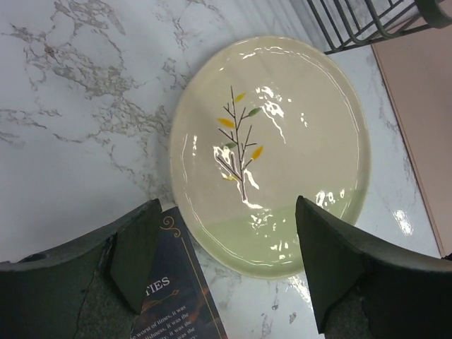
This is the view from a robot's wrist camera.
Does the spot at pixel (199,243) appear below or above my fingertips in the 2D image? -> Below.
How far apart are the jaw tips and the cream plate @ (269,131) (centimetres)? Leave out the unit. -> 11.5
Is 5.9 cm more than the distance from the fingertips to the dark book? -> No.
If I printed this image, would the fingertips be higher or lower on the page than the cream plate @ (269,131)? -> Lower.
